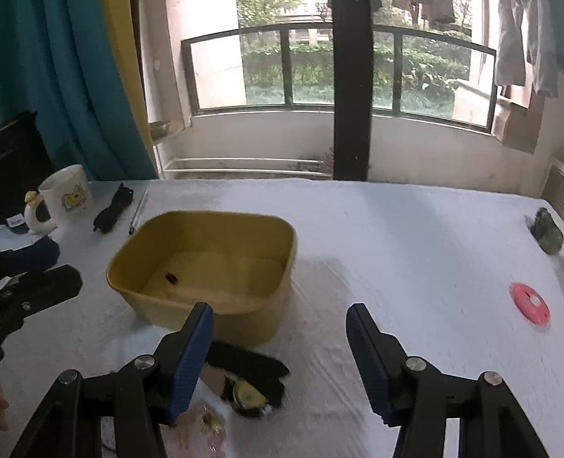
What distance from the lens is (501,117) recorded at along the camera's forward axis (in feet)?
4.315

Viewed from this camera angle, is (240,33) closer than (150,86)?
Yes

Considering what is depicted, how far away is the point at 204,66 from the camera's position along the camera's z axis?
170.5cm

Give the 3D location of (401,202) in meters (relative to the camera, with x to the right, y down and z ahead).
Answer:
(0.165, -0.038, 0.356)

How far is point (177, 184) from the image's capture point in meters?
0.455

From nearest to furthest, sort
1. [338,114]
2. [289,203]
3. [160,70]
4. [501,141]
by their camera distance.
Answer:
[289,203]
[338,114]
[501,141]
[160,70]

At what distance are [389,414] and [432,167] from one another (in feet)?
6.406

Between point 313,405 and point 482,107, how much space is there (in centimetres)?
213.6

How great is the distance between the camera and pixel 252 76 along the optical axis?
1.709 m

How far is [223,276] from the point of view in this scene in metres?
0.264

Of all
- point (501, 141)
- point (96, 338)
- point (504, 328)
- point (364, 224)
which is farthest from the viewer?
point (501, 141)

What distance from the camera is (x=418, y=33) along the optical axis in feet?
4.132

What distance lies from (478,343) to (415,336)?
6.1 centimetres

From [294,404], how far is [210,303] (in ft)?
0.385

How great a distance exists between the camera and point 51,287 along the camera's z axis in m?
0.105

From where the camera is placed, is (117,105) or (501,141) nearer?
(117,105)

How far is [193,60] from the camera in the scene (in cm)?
167.8

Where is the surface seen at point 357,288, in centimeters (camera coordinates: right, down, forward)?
(7.0, 5.5, 24.6)

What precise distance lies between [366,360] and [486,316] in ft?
0.647

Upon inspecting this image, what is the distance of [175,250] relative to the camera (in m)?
0.297

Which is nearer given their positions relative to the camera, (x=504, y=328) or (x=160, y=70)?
(x=504, y=328)

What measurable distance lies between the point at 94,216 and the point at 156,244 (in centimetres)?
22.0

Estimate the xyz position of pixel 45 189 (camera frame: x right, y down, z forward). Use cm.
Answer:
(-42.1, -7.5, 35.5)
